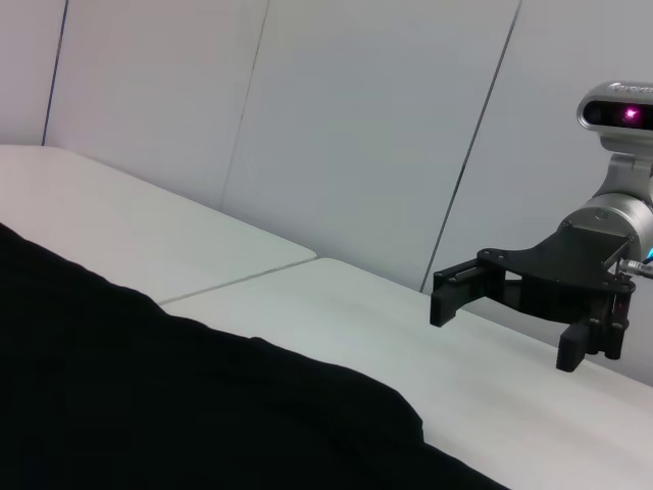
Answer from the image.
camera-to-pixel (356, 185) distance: 1006 mm.
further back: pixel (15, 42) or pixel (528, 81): Pixel (15, 42).
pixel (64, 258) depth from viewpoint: 666 mm.
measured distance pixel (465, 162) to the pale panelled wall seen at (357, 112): 189 mm.
